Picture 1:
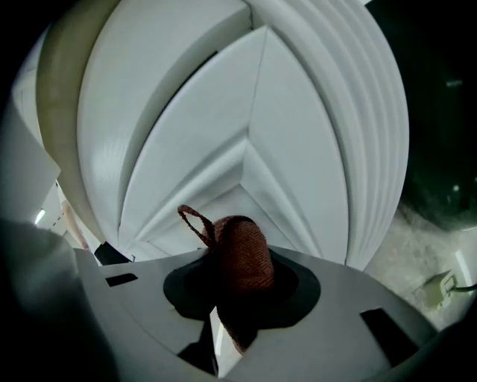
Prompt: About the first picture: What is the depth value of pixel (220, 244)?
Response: About 8.1 cm.

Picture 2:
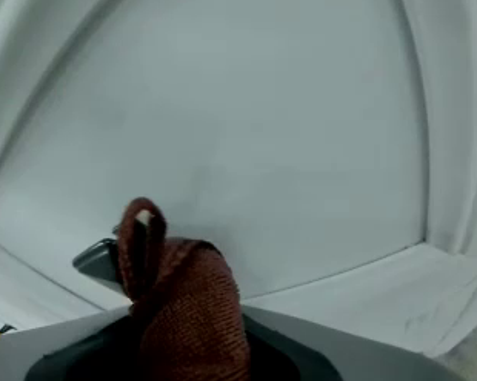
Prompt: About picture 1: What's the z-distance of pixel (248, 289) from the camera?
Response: About 5.9 cm.

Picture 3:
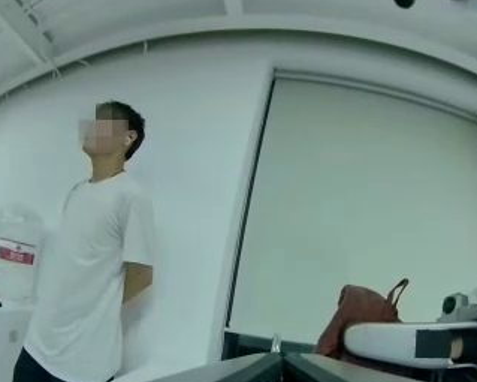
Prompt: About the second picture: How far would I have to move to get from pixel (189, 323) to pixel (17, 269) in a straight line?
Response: About 11.4 cm.

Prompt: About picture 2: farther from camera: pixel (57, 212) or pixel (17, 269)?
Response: Pixel (17, 269).

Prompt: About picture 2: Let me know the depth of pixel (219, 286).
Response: About 8.3 cm.

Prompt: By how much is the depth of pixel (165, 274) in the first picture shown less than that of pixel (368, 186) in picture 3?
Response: 103.5 cm.

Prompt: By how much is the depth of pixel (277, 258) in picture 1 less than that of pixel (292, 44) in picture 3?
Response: 134.6 cm.

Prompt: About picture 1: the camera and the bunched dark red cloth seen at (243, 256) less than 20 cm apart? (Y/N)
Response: Y.

